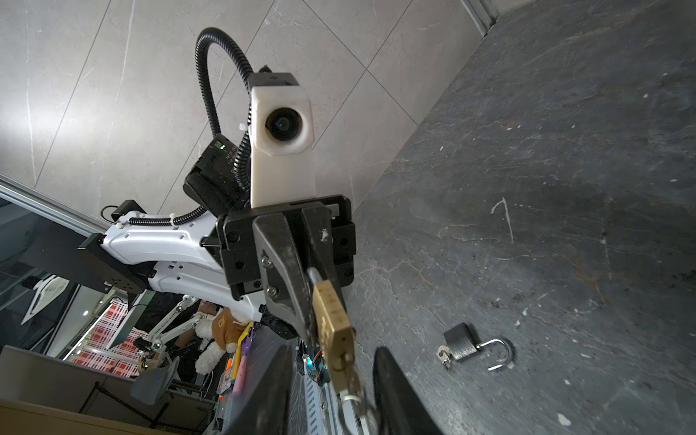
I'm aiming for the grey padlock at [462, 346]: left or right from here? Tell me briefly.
To center on the grey padlock at [462, 346], the arm must translate right.
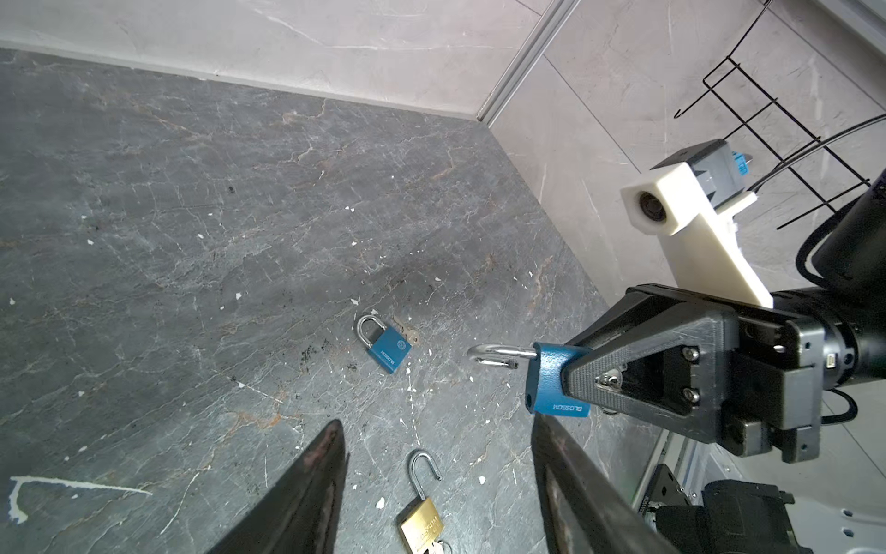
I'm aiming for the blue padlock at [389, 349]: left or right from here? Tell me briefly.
To center on the blue padlock at [389, 349], the arm must translate left.
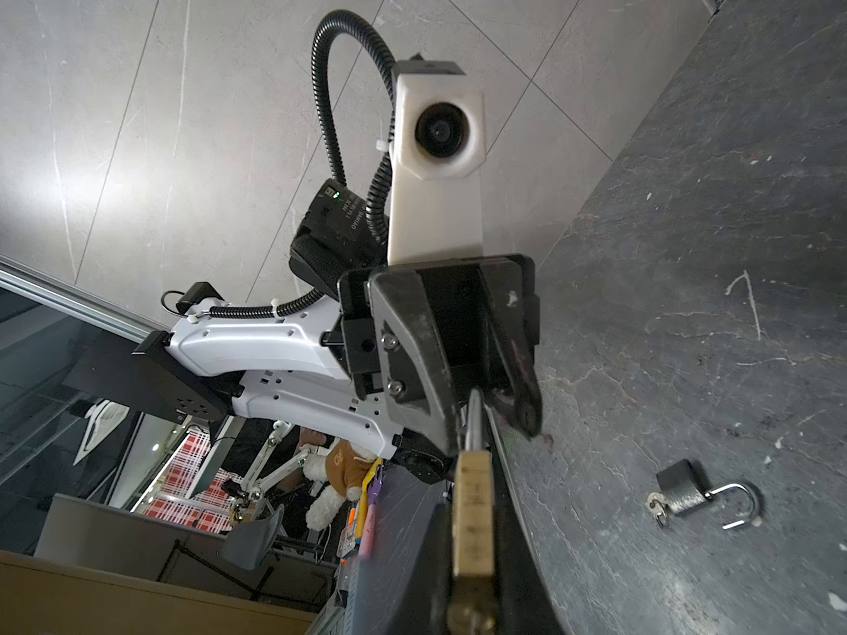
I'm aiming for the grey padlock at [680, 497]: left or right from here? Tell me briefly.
To center on the grey padlock at [680, 497], the arm must translate right.
